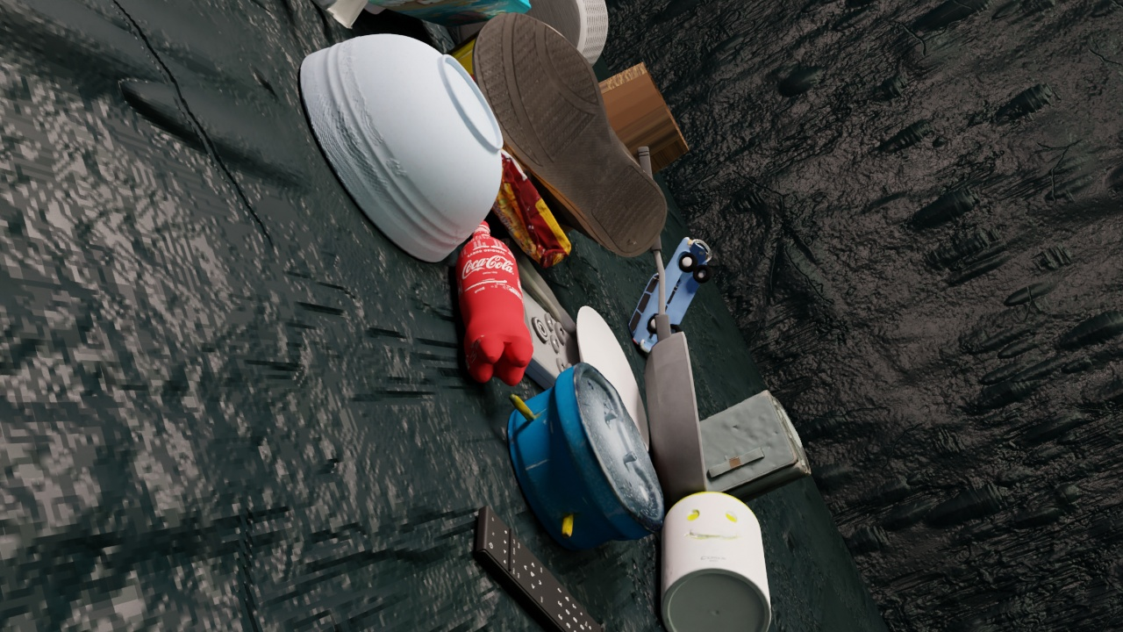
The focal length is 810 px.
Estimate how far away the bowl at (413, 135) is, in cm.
51.2
